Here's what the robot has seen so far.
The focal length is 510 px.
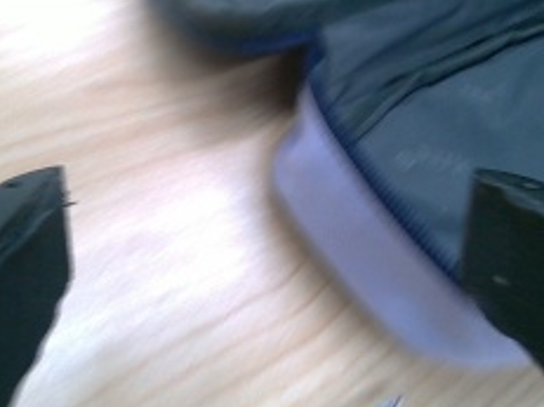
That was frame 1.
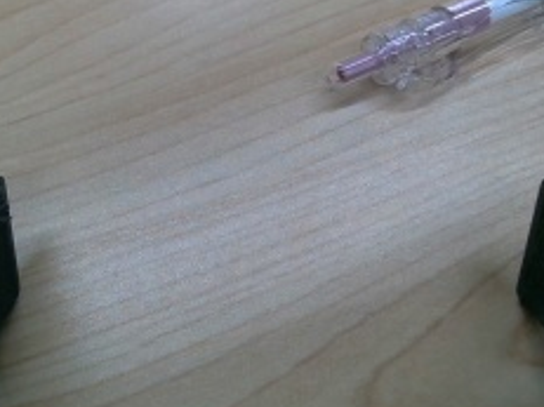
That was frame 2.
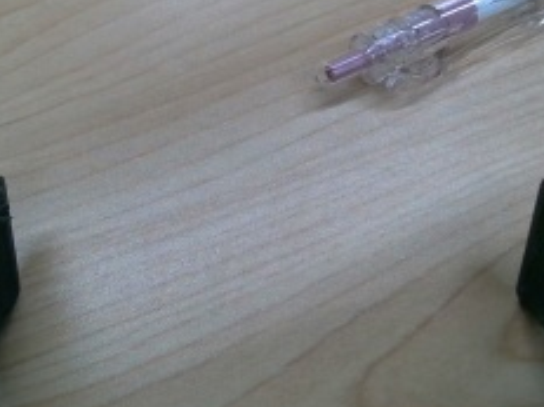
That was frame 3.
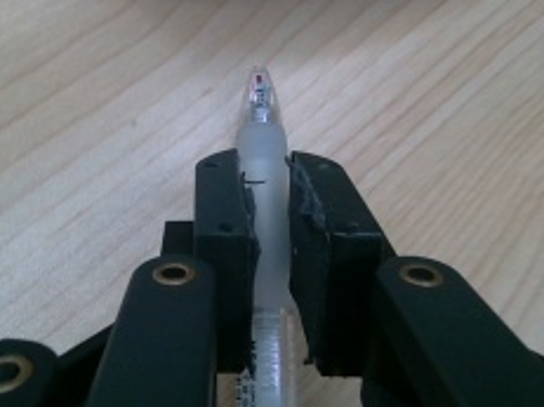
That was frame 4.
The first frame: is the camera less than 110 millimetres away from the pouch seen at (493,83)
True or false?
false
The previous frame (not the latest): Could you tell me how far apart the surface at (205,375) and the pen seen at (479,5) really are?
96 millimetres
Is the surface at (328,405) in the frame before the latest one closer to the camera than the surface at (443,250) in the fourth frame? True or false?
true
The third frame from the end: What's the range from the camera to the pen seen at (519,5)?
118 millimetres
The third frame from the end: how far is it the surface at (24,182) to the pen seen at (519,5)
114 millimetres
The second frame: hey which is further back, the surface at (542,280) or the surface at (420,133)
the surface at (420,133)
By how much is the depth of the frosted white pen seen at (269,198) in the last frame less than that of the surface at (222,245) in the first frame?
75 millimetres
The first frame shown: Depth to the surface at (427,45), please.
208 millimetres
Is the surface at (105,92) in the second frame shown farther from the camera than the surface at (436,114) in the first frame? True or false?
false
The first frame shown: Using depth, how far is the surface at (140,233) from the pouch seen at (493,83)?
158 millimetres
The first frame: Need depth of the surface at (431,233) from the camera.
178 millimetres
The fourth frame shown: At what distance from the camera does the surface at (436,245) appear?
121 millimetres
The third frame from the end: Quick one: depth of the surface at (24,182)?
100 millimetres
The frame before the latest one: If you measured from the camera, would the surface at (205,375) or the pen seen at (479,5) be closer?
the surface at (205,375)
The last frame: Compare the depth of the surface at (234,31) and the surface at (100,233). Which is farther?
the surface at (234,31)
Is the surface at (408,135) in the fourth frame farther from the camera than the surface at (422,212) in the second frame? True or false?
true
